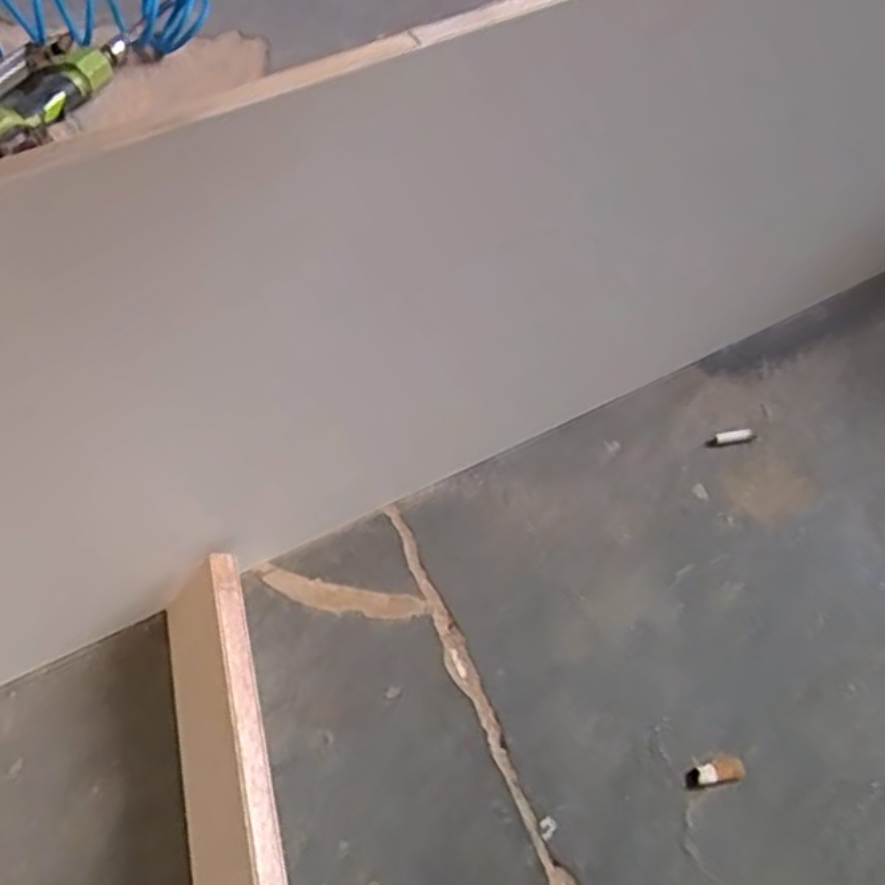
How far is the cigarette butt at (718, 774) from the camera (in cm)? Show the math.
Edge pixels: (685, 778), (743, 766)
Physical size ≈ 3.4 cm
Size in the image = √((743 - 685)² + (778 - 766)²) = 59 px
Focal length ≈ 830 px
Distance = focal length × physical size / size in the image = 830 × 3.4 / 59 = 47.8 cm
